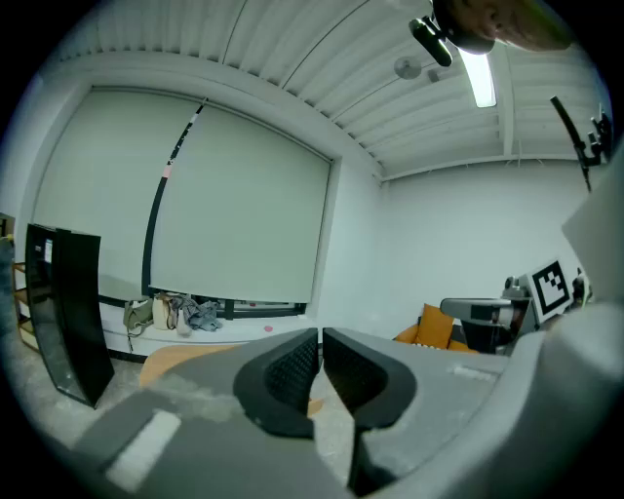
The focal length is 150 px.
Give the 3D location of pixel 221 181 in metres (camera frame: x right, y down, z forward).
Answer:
(-0.853, -0.639, 1.180)

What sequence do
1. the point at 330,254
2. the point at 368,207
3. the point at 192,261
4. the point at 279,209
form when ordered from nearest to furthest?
the point at 192,261, the point at 279,209, the point at 330,254, the point at 368,207

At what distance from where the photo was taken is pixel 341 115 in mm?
1350

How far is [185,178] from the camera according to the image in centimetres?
100.1

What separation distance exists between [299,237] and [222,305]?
45.02 inches

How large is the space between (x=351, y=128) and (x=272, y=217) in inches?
59.08

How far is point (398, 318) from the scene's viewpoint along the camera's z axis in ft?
5.810

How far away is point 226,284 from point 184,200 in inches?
34.31

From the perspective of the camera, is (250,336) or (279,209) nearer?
(250,336)

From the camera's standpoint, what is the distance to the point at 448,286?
1.360 m

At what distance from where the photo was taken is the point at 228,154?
117.1 cm

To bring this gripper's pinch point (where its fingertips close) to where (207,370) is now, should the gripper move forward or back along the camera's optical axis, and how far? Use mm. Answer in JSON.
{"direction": "back", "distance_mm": 62}

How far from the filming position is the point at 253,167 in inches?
51.75

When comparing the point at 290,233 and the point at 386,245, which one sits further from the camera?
the point at 386,245

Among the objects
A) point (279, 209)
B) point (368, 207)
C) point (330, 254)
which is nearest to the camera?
point (279, 209)

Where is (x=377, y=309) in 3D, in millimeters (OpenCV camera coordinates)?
(986, 908, 2030)

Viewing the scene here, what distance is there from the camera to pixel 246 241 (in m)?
1.350

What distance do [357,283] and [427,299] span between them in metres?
0.949

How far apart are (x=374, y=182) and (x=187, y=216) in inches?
96.36

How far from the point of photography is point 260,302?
1.801 metres

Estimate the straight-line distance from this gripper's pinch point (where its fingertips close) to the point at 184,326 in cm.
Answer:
134.1

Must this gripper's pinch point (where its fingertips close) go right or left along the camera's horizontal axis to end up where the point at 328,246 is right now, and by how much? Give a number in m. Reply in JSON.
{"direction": "right", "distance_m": 0.168}

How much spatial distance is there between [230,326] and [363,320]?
71.91 inches

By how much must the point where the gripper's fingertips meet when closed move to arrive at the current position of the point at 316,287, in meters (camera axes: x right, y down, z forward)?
(0.036, 0.402, 1.593)

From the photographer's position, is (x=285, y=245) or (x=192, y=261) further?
(x=285, y=245)

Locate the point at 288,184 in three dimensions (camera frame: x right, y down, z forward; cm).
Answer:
(-27.1, -71.8, 153.1)

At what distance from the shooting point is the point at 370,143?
1695mm
